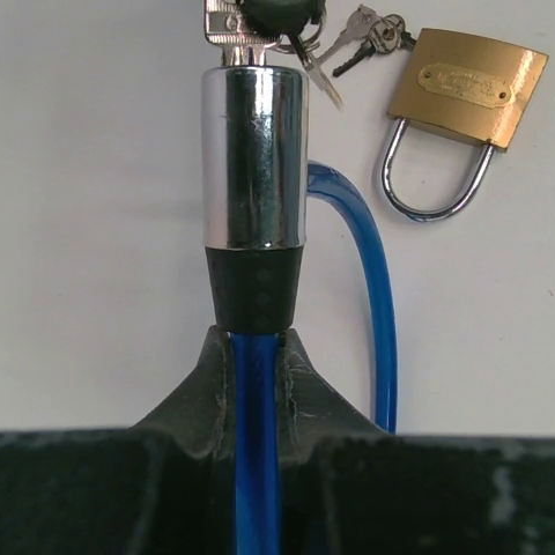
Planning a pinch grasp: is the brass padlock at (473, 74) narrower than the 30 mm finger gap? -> No
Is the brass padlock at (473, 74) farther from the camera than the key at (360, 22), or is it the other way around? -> The key
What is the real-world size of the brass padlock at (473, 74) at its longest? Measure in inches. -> 3.9 in
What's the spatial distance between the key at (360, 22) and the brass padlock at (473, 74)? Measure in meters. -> 0.080 m
